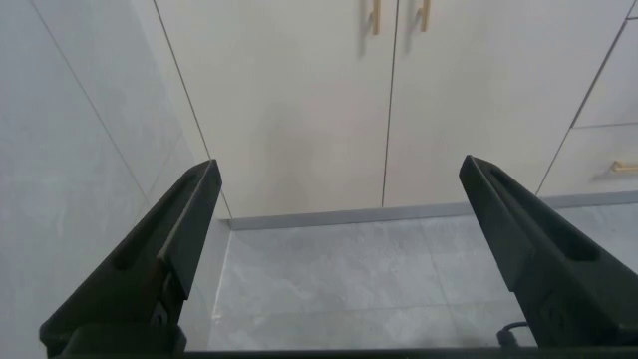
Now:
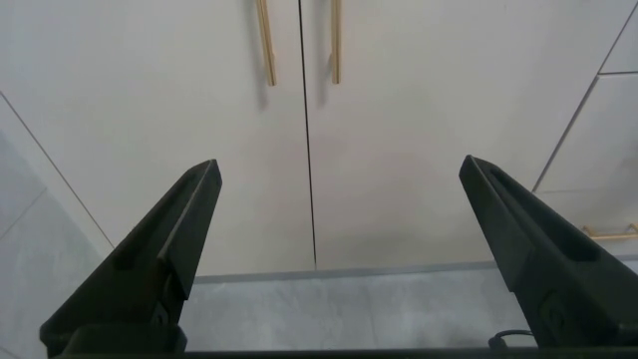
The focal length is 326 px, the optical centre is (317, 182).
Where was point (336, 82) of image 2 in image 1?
[423, 30]
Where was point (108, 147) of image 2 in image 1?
[241, 90]
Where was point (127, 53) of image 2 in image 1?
[274, 11]
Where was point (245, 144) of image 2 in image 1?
[347, 85]
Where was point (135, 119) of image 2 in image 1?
[267, 65]
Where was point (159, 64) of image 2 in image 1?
[296, 19]
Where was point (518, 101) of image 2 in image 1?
[560, 45]
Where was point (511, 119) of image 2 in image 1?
[554, 60]
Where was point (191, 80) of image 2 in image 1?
[317, 32]
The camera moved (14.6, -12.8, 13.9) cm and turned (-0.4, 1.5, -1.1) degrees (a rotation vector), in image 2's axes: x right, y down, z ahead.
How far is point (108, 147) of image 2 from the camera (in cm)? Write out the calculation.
Same point in image 1: (241, 90)
Lens distortion: small
Corrected for the turn = (241, 90) rotated by (0.4, -1.5, 1.1) degrees = (234, 85)
Disparity in x = 234 − 108 = 126 px
Pixels from centre = 234 − 317 = -83 px
Depth = (focal length × move right − pixels from centre × move ahead) / disparity = (326 × 14.6 − (-83) × 13.9) / 126 = (4759.6 − (-1153.7)) / 126 = 5913.3 / 126 = 46.9 cm
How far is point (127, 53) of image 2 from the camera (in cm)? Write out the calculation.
Same point in image 1: (274, 11)
Lens distortion: small
Corrected for the turn = (274, 11) rotated by (0.4, -1.5, 1.1) degrees = (268, 7)
Disparity in x = 268 − 127 = 141 px
Pixels from centre = 268 − 317 = -49 px
Depth = (focal length × move right − pixels from centre × move ahead) / disparity = (326 × 14.6 − (-49) × 13.9) / 141 = (4759.6 − (-681.1)) / 141 = 5440.7 / 141 = 38.6 cm
